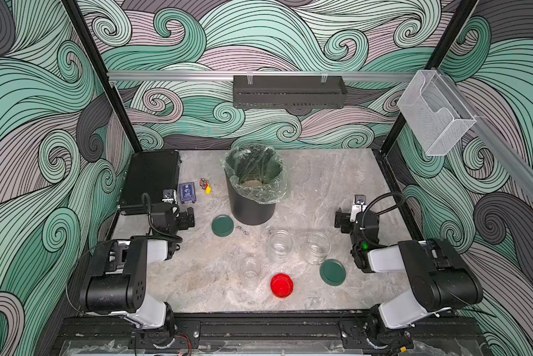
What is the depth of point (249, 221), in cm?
99.1
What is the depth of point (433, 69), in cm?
91.8
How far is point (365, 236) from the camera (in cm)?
72.0
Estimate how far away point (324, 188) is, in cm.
109.7
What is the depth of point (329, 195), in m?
1.07
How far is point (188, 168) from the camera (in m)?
1.17
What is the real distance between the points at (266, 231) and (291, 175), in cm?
30.4
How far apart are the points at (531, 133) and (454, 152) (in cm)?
23.8
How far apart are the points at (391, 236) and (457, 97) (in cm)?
51.0
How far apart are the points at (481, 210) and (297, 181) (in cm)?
60.2
